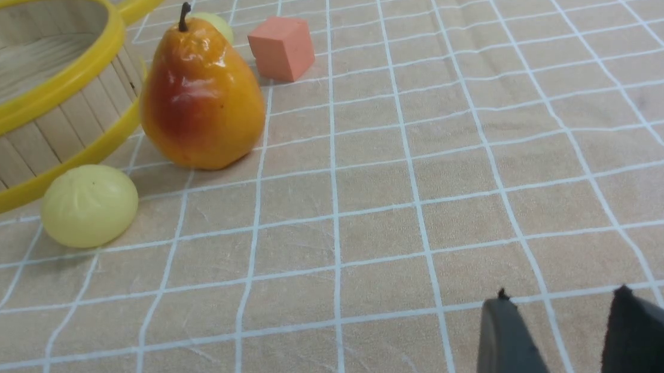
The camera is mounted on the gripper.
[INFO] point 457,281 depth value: 27 cm
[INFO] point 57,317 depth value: 30 cm
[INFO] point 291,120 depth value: 40 cm
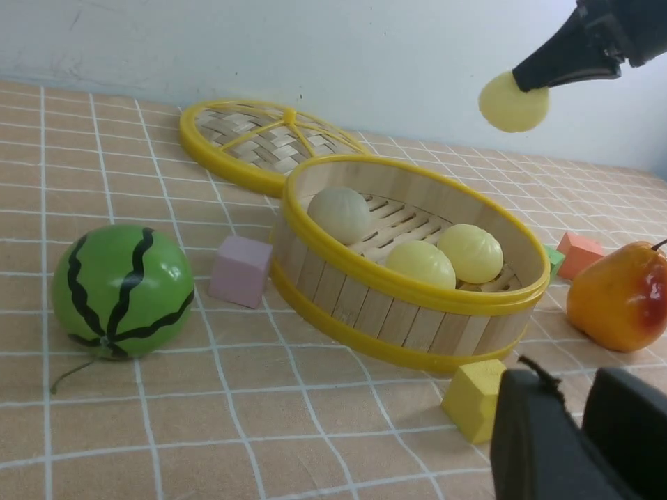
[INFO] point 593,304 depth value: 51 cm
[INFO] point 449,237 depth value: 50 cm
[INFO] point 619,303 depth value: 49 cm
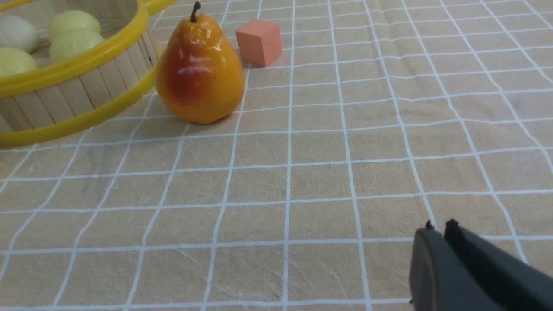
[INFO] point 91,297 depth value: 25 cm
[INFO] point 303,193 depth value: 29 cm
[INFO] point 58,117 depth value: 36 cm
